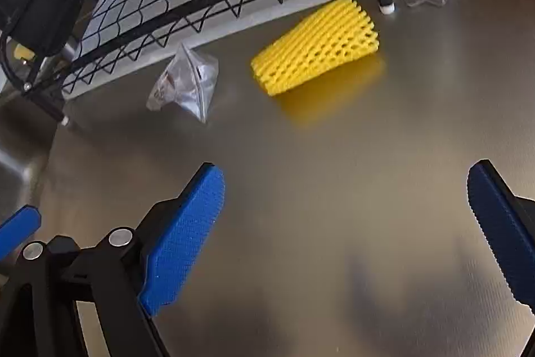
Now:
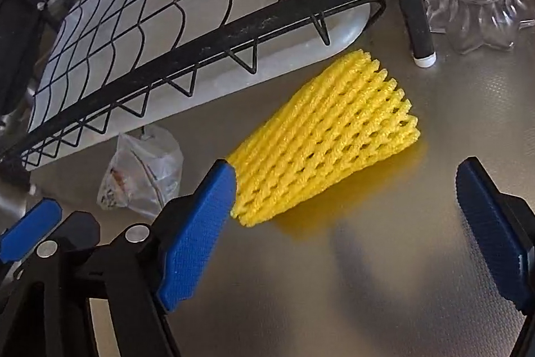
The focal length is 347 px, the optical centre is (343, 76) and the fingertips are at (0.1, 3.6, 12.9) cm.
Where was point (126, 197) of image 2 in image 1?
[174, 93]
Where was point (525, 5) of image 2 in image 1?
out of view
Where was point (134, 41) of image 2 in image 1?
out of view
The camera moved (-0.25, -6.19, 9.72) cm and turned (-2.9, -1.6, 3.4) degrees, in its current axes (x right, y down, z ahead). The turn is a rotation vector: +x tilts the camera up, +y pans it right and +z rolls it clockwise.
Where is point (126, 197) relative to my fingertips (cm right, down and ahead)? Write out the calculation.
Same point in image 1: (174, 93)
Lens distortion: too large to triangulate
Estimated depth ≈ 16.4 cm
Right of the camera ≈ -12.6 cm
Down from the camera ≈ 7.1 cm
Offset = (right, down, depth) − fingertips = (-12.6, 7.1, 16.4) − (0.1, 3.6, 12.9) = (-12.7, 3.5, 3.5) cm
If I closed now, would that point be between the fingertips? no
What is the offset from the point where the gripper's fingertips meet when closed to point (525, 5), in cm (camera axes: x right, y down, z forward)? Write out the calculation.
Same point in image 1: out of view, so can't triangulate
Estimated depth ≈ 16.6 cm
Right of the camera ≈ 9.9 cm
Down from the camera ≈ -3.8 cm
Offset = (right, down, depth) − fingertips = (9.9, -3.8, 16.6) − (0.1, 3.6, 12.9) = (9.8, -7.4, 3.7) cm
If I closed now, would that point be between the fingertips? no
